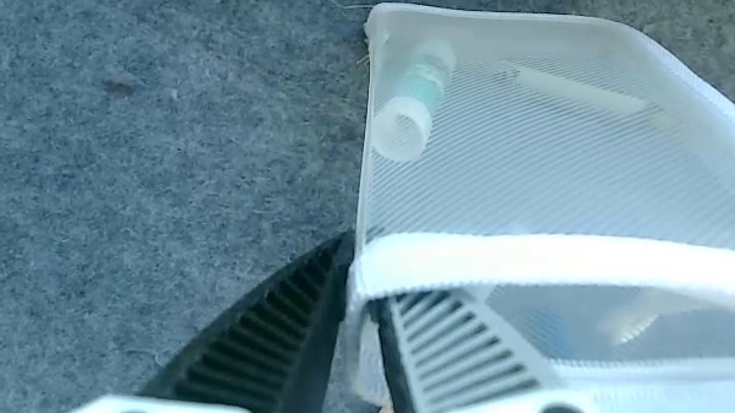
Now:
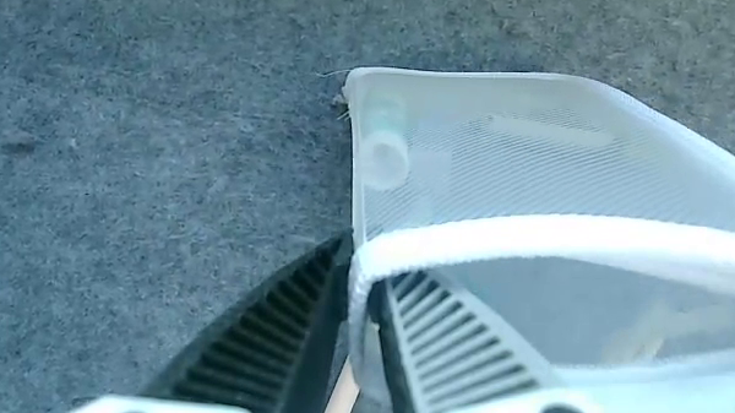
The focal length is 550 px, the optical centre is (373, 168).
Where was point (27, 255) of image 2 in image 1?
[108, 198]
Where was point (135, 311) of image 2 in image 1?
[204, 277]
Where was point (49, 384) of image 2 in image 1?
[107, 330]
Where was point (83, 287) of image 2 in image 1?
[159, 242]
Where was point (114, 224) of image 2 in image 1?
[200, 186]
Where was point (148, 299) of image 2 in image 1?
[220, 268]
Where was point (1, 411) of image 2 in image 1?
[56, 346]
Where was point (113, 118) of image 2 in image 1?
[218, 77]
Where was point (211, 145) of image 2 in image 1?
[311, 126]
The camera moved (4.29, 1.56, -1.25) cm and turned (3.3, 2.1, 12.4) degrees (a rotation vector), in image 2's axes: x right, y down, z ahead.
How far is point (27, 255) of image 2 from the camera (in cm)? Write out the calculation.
Same point in image 1: (108, 198)
Lens distortion: small
Without the rotation = (108, 198) rotated by (-3.3, -2.1, -12.4) degrees = (97, 291)
Disparity in x = 97 - 27 = 70 px
Pixels from centre = 97 - 373 = -276 px
Depth = (focal length · move right - pixels from centre · move ahead) / disparity = (550 · 4.29 - (-276) · (-1.25)) / 70 = (2359.5 - 345) / 70 = 2014.5 / 70 = 28.8 cm
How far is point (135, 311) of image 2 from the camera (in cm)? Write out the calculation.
Same point in image 1: (204, 277)
Lens distortion: small
Without the rotation = (204, 277) rotated by (-3.3, -2.1, -12.4) degrees = (211, 349)
Disparity in x = 211 - 135 = 76 px
Pixels from centre = 211 - 373 = -162 px
Depth = (focal length · move right - pixels from centre · move ahead) / disparity = (550 · 4.29 - (-162) · (-1.25)) / 76 = (2359.5 - 202.5) / 76 = 2157 / 76 = 28.4 cm
